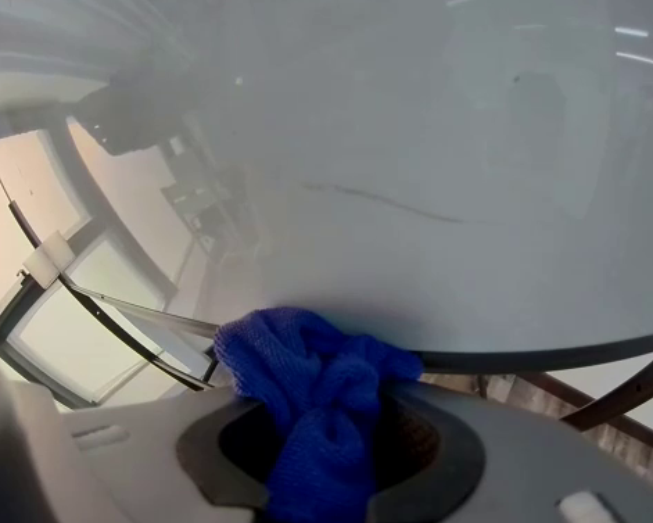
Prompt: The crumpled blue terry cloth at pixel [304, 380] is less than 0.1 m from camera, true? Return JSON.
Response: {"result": true}

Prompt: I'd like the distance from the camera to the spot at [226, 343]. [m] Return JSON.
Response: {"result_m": 0.079}

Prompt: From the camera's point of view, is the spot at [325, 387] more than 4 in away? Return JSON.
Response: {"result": false}

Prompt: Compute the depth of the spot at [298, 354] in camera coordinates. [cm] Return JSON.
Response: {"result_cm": 8.2}

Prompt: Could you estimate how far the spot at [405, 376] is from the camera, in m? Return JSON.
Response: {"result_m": 0.089}

